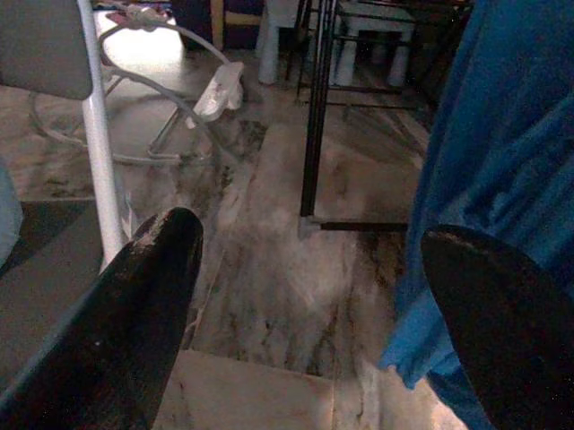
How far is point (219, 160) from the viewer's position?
3.350ft

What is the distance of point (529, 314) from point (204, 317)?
0.770 m

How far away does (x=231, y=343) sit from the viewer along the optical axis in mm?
744

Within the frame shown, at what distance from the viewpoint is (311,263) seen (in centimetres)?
89.8

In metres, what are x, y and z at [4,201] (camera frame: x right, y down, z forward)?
(-0.247, -0.011, 0.314)

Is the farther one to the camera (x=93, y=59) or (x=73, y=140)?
(x=73, y=140)

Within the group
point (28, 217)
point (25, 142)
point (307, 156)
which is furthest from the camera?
point (25, 142)

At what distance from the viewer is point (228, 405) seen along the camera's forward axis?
2.191ft

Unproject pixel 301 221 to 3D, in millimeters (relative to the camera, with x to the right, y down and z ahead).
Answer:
(26, 18, 898)

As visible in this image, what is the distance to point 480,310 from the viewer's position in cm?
7.6

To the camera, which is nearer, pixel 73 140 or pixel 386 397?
pixel 386 397

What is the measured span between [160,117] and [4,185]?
956 mm

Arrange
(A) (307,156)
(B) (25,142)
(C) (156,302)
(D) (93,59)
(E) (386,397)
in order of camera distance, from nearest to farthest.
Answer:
(C) (156,302) < (D) (93,59) < (E) (386,397) < (A) (307,156) < (B) (25,142)

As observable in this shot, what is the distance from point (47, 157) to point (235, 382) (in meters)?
0.804

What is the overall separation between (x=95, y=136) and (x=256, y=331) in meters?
0.538

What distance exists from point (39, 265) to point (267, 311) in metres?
0.497

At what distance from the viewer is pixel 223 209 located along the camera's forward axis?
97.6cm

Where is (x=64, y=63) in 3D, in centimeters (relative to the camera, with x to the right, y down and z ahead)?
(-19.4, -12.9, 31.1)

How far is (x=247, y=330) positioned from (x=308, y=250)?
0.256 metres

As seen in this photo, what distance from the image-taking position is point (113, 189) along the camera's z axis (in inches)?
14.63

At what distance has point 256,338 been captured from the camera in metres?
0.757

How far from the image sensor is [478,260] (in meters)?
0.078

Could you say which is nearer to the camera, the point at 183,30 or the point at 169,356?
the point at 169,356
